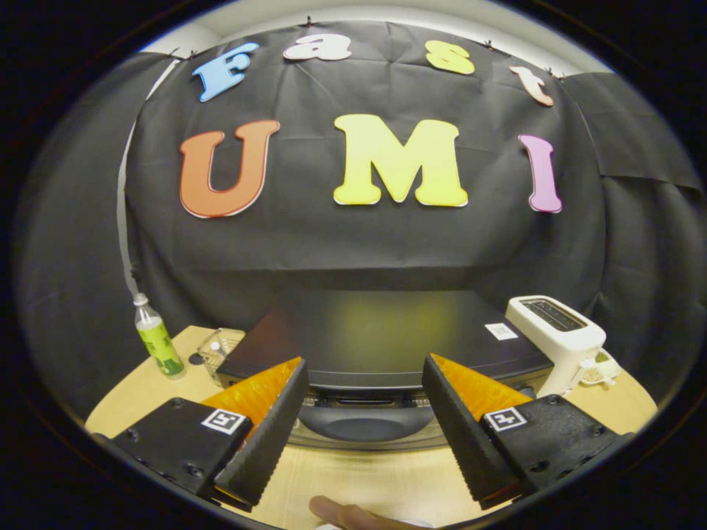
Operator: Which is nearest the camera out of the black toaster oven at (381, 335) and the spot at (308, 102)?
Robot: black toaster oven at (381, 335)
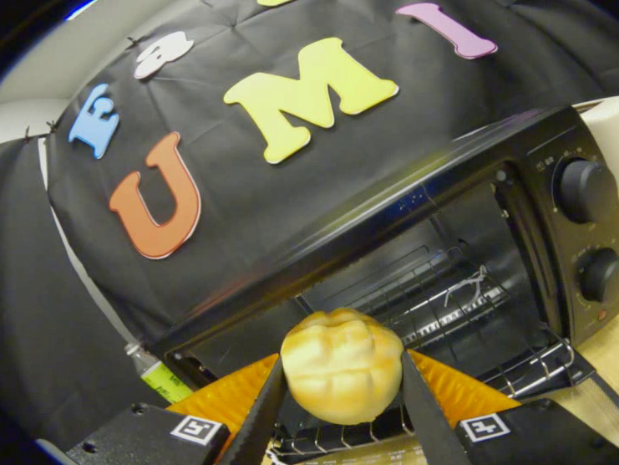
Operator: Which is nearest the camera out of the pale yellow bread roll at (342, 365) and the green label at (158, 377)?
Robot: pale yellow bread roll
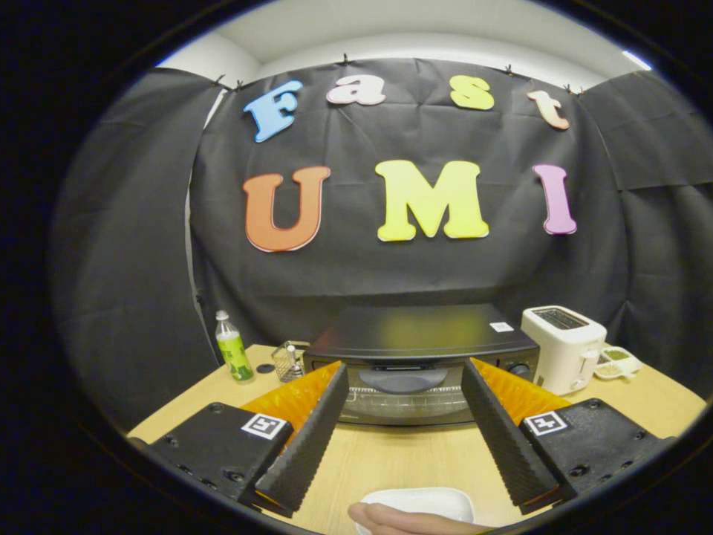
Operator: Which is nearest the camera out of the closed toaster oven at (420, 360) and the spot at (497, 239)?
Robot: closed toaster oven at (420, 360)
